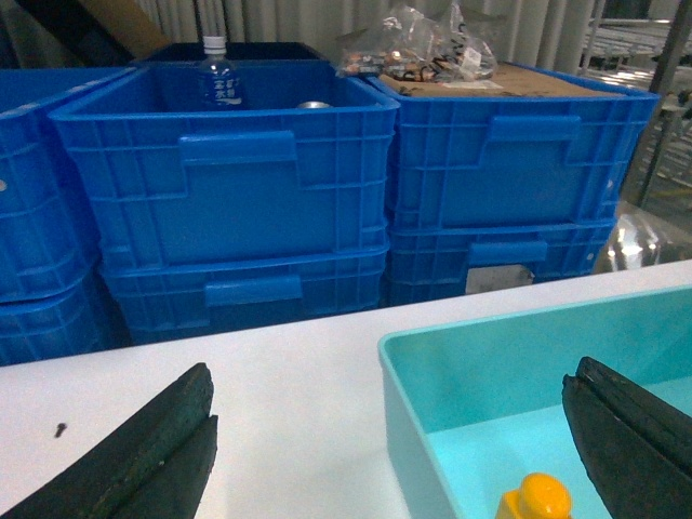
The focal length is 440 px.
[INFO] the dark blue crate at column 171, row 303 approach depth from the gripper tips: 12.9 inches
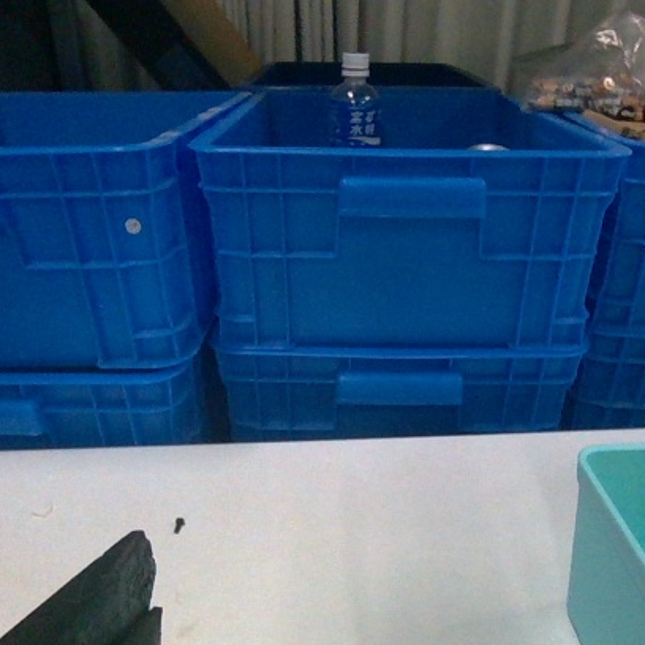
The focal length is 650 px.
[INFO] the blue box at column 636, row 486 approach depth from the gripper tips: 7.4 inches
